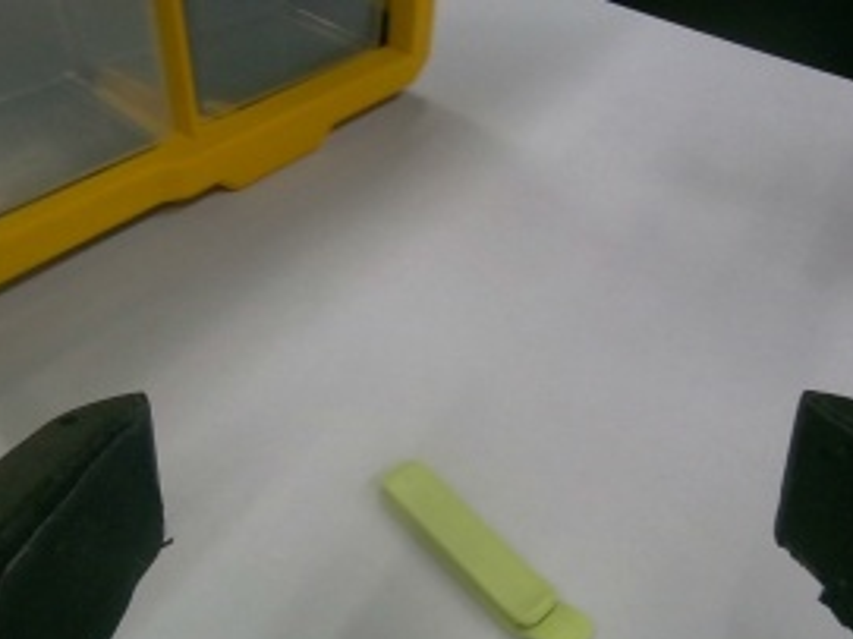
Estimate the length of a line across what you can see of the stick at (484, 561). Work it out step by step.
Real size ≈ 1.5 cm
Edge pixels: (466, 581), (504, 540)
Size in pixels = √((504 − 466)² + (581 − 540)²) = 56 px
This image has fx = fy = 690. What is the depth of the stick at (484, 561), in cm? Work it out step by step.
Distance from the camera = focal length × real size ÷ size in pixels = 690 × 1.5 ÷ 56 = 18.5 cm
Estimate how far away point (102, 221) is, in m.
0.241
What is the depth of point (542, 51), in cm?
38.9
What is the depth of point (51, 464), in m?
0.072
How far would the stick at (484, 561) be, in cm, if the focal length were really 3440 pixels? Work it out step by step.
Distance from the camera = focal length × real size ÷ size in pixels = 3440 × 1.5 ÷ 56 = 92.1 cm
